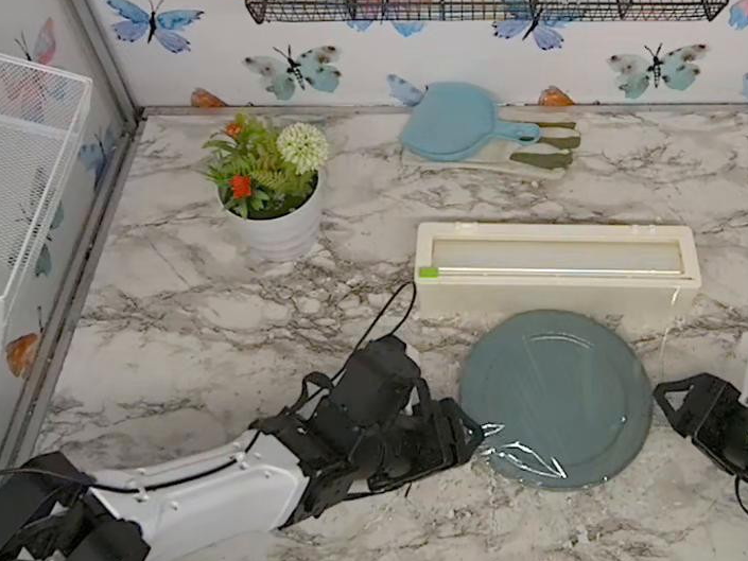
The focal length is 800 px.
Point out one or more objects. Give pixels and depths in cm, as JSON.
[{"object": "white pot with plant", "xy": [267, 182], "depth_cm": 94.9}]
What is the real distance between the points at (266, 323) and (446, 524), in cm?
33.2
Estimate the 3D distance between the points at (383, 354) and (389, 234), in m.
0.373
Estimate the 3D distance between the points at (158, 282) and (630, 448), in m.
0.628
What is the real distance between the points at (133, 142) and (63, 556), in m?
0.853
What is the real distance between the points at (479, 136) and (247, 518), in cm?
68.8
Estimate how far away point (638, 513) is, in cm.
85.4
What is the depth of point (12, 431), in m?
0.963
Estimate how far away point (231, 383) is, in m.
0.954
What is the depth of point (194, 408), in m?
0.933
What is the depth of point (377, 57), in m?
1.201
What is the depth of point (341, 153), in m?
1.183
